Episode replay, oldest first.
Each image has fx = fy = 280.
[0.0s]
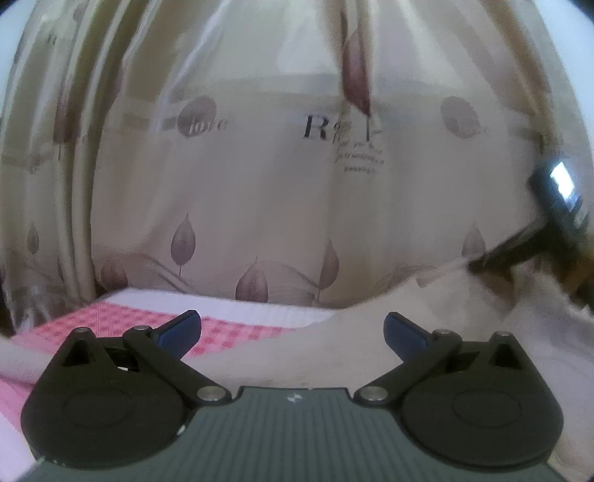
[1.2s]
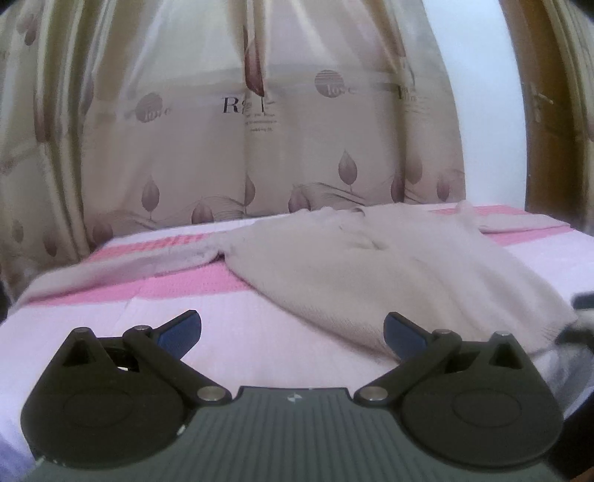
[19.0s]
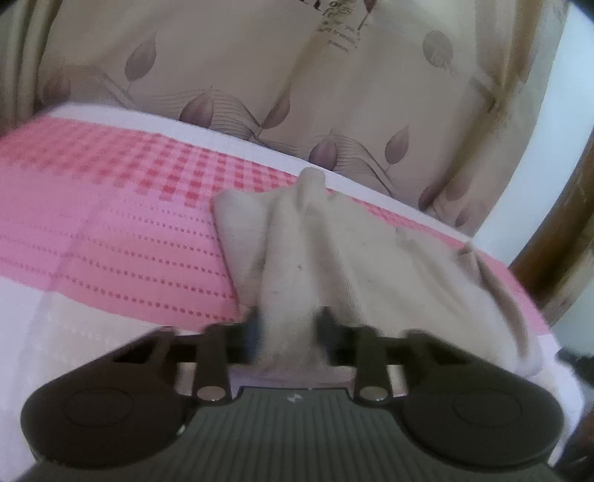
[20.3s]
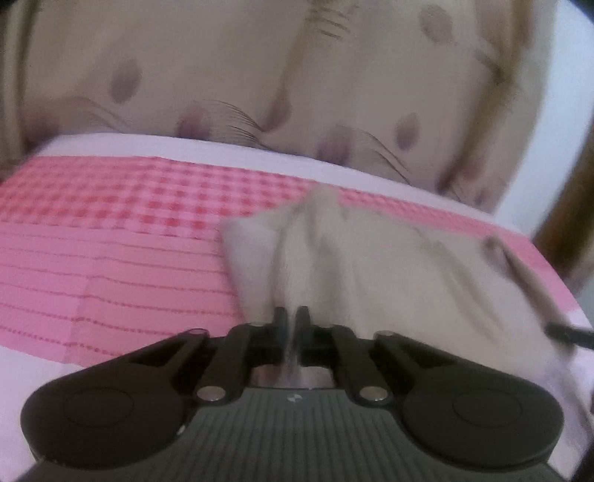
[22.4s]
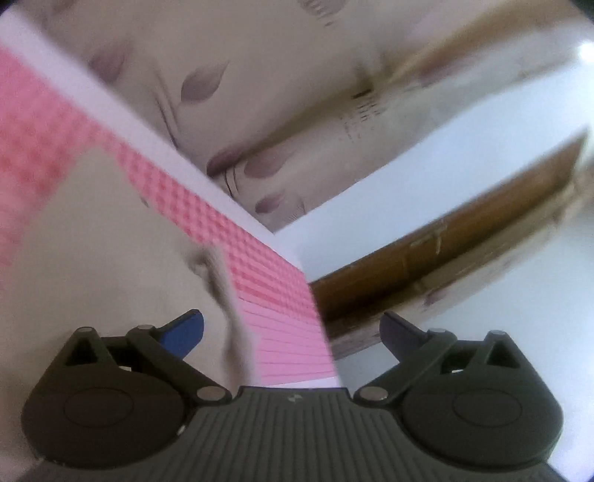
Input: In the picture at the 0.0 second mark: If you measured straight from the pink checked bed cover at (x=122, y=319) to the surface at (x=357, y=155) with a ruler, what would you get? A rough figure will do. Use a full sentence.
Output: The surface at (x=357, y=155) lies at a distance from the pink checked bed cover at (x=122, y=319) of about 412 mm.
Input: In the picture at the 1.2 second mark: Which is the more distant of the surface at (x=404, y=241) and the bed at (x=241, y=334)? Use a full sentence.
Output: Of the two, the surface at (x=404, y=241) and the bed at (x=241, y=334), the farther is the surface at (x=404, y=241).
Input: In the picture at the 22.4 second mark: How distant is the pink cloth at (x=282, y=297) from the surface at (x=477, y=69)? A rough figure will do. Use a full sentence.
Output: The pink cloth at (x=282, y=297) lies at a distance from the surface at (x=477, y=69) of about 612 mm.
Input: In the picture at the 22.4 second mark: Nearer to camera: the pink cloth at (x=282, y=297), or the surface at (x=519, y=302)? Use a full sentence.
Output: Comparing the pink cloth at (x=282, y=297) and the surface at (x=519, y=302), the smaller distance from the camera belongs to the pink cloth at (x=282, y=297).
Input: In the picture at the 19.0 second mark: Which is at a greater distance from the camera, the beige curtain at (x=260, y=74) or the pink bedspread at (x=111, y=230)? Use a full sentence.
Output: Of the beige curtain at (x=260, y=74) and the pink bedspread at (x=111, y=230), the camera is farther from the beige curtain.
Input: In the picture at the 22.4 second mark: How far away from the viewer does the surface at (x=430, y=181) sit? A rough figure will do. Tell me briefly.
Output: The depth at the surface at (x=430, y=181) is 693 mm.
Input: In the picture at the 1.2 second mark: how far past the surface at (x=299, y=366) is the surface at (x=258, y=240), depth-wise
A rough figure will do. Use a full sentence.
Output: The distance from the camera to the surface at (x=258, y=240) minus the distance to the surface at (x=299, y=366) comes out to 207 mm.
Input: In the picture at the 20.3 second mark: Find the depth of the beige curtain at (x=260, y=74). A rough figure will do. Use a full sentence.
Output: In camera coordinates, the beige curtain at (x=260, y=74) has a depth of 369 mm.
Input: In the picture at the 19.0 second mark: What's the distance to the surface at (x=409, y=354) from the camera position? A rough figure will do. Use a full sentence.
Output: The distance from the camera to the surface at (x=409, y=354) is 78 mm.
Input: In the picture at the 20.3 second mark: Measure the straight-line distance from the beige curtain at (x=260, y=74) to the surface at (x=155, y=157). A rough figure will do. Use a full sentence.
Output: The distance of the beige curtain at (x=260, y=74) from the surface at (x=155, y=157) is about 204 mm.
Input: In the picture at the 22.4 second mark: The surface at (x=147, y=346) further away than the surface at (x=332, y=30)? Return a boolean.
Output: False
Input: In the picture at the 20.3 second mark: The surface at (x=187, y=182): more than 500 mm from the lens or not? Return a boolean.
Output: False
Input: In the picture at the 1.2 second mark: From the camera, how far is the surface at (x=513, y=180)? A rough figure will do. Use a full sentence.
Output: Looking through the camera, the surface at (x=513, y=180) is about 776 mm away.
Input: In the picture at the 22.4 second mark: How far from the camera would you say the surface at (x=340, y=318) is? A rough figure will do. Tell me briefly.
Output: The surface at (x=340, y=318) sits 1439 mm from the camera.
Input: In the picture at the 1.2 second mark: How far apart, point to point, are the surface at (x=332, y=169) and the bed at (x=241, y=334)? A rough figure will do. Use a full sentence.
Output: As the crow flies, the surface at (x=332, y=169) to the bed at (x=241, y=334) is 539 mm.
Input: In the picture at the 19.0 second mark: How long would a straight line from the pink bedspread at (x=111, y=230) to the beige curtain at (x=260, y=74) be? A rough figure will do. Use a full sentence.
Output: The pink bedspread at (x=111, y=230) and the beige curtain at (x=260, y=74) sit about 359 mm from each other.
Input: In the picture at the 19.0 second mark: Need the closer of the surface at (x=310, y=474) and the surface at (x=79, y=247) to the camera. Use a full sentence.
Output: Between the surface at (x=310, y=474) and the surface at (x=79, y=247), the lens is nearest to the surface at (x=310, y=474).
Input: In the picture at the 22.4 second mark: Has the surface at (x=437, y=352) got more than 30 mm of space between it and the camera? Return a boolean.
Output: True
